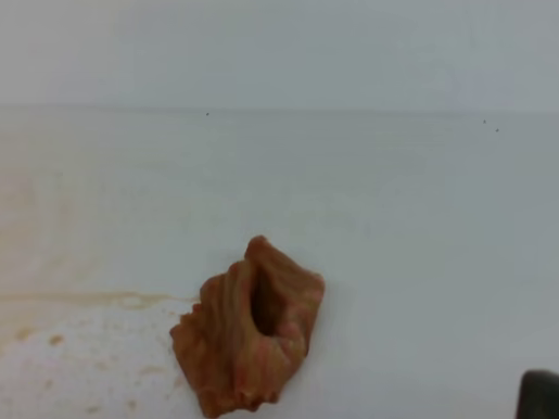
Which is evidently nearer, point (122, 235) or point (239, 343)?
point (239, 343)

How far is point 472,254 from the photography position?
385mm

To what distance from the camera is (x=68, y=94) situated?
50.9 centimetres

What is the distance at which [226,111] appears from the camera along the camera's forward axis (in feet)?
1.640

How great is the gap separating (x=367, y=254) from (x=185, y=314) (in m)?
0.112

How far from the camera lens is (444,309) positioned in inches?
14.02

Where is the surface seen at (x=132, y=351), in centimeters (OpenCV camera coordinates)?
(-7.6, 7.4, 34.2)

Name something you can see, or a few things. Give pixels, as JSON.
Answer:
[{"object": "rag", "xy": [250, 328]}]

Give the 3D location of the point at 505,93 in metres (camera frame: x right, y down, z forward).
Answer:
(0.160, -0.082, 0.474)

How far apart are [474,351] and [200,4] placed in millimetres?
288

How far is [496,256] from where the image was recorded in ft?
1.255

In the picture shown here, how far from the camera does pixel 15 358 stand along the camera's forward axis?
33.8 centimetres

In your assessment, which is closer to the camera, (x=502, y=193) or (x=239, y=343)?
(x=239, y=343)

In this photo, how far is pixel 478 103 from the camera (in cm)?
48.0

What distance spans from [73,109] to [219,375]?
0.290 meters

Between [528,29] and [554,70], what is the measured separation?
0.120 ft

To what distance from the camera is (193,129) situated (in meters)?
0.486
